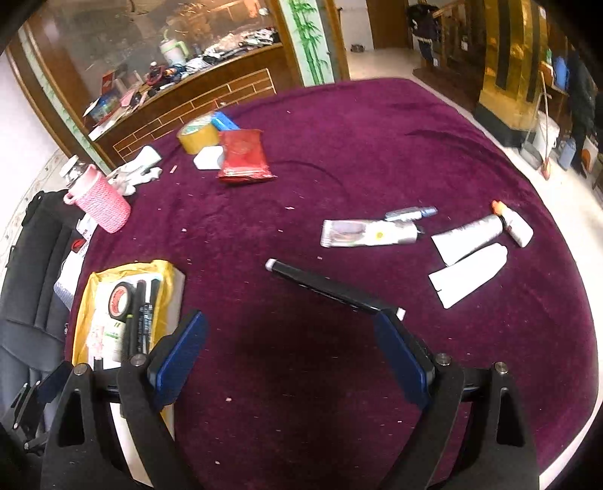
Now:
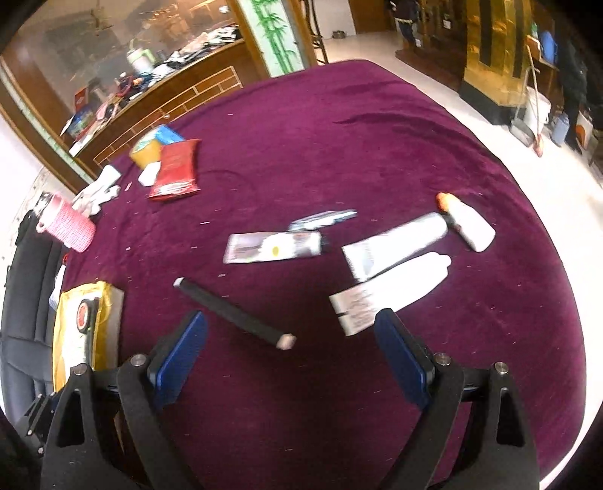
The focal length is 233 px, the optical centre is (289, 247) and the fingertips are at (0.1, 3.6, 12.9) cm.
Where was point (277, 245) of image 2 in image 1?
[381, 231]
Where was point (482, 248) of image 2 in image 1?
[525, 244]
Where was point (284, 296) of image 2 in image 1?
[390, 276]
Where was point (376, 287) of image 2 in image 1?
[461, 268]
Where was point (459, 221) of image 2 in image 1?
[510, 223]
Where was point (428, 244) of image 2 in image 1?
[491, 239]
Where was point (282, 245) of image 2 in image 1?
[386, 231]
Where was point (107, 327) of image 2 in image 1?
[167, 312]
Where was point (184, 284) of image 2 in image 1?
[278, 265]
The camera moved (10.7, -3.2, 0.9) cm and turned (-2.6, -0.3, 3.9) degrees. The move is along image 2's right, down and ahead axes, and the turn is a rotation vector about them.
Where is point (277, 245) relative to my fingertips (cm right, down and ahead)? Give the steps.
Same point in image 1: (381, 231)
Lens distortion: small
Corrected for the turn = (381, 231) rotated by (2.6, 0.3, -3.9) degrees = (381, 214)
Parallax in x = 381 - 277 = 104 px
Pixels from centre = 381 - 289 = 92 px
Depth = (focal length × move right - pixels from centre × move ahead) / parallax = (233 × 10.7 - 92 × 0.9) / 104 = (2493.1 - 82.8) / 104 = 2410.3 / 104 = 23.2 cm
Right of the camera = (x - centre x) × depth / focal length = (277 - 289) × 23.2 / 233 = -1.2 cm
Down from the camera = (y - centre y) × depth / focal length = (245 - 247) × 23.2 / 233 = -0.2 cm
Offset = (right, down, depth) - fingertips = (-1.2, -0.2, 23.2) - (0.1, 3.6, 12.9) = (-1.3, -3.8, 10.3) cm
Would closing now pinch that exact spot? no
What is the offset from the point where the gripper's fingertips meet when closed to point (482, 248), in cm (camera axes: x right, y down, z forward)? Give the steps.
Same point in image 1: (525, 244)
Lens distortion: too large to triangulate
Depth by eye ≈ 16.0 cm
Right of the camera ≈ 17.9 cm
Down from the camera ≈ 0.0 cm
Offset = (right, down, depth) - fingertips = (17.9, 0.0, 16.0) - (0.1, 3.6, 12.9) = (17.8, -3.6, 3.1) cm
Would closing now pinch that exact spot? no
